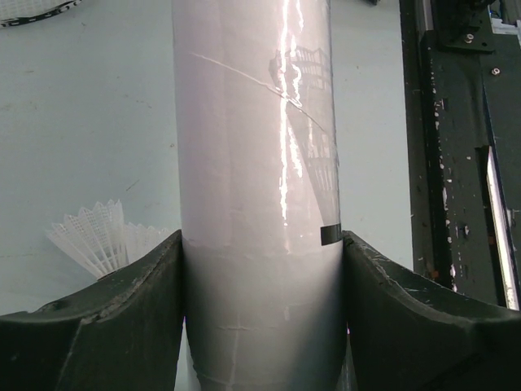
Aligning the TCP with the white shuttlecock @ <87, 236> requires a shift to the left.
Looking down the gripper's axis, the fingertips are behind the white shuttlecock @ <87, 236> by 0.072 meters.
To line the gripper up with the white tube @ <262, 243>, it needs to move 0.001 meters left.
